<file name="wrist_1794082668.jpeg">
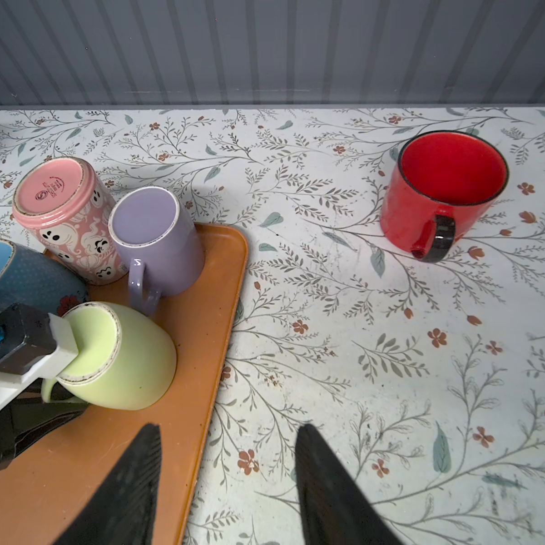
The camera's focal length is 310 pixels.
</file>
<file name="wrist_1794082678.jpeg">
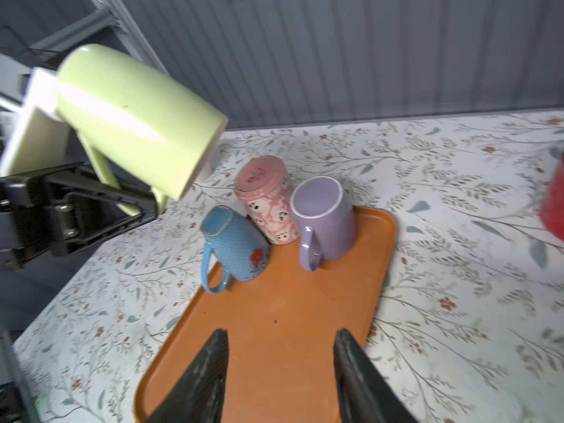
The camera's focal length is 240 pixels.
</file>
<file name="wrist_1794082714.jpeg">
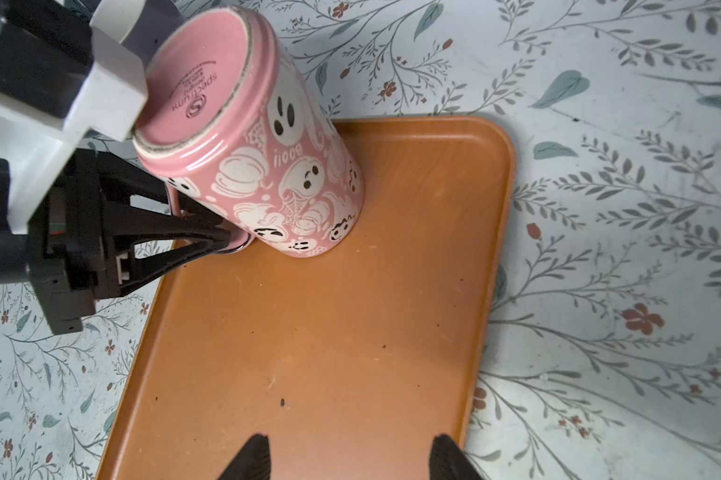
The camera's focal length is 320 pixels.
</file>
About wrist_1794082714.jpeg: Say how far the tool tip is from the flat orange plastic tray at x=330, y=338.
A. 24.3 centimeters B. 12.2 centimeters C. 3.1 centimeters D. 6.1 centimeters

B.

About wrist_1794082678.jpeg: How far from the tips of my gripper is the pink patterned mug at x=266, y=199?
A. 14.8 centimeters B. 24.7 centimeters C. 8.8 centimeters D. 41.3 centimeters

B.

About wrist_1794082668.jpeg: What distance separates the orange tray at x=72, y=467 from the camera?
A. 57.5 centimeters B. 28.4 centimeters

B.

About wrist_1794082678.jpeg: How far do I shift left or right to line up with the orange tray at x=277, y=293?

Left: 0.4 centimeters.

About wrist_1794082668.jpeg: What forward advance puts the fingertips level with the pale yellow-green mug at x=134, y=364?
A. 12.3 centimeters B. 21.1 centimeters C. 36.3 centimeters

A.

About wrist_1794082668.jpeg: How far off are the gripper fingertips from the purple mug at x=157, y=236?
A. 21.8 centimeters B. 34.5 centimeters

A.

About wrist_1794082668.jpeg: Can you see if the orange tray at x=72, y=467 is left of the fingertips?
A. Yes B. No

A.

